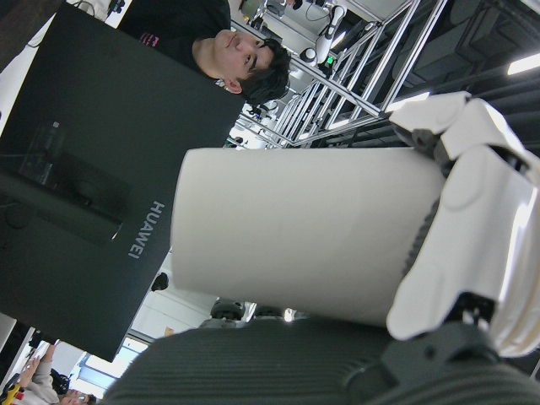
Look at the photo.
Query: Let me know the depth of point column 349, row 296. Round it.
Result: 0.12 metres
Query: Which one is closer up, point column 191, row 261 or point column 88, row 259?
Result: point column 191, row 261
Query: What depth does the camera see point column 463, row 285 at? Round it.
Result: 0.08 metres
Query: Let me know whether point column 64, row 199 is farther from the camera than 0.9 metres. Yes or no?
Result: no
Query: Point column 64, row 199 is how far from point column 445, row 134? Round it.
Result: 0.58 metres
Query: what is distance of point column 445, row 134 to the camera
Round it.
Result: 0.10 metres
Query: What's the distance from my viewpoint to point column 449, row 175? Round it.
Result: 0.10 metres
